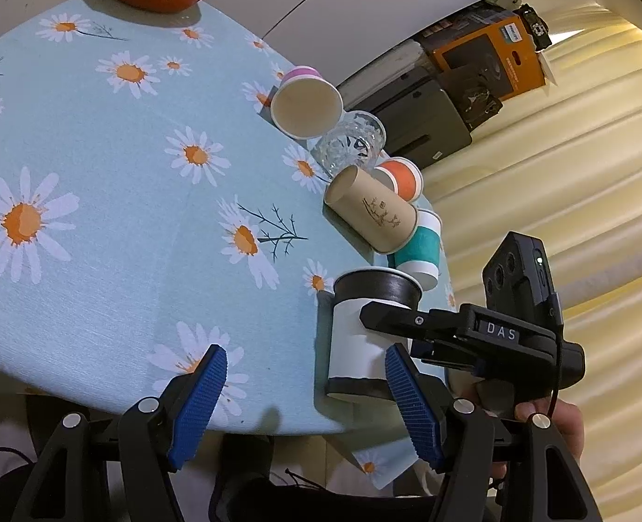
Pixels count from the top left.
depth of pixel <202, 416>
Use a full sentence.
The camera is separated from pixel <202, 416> by 3.2in.
camera distance: pixel <486, 395> less than pixel <94, 133>? True or false?
False
Pixel <156, 257> vs pixel <320, 495>: is the first one nearer the camera? True or false?
True
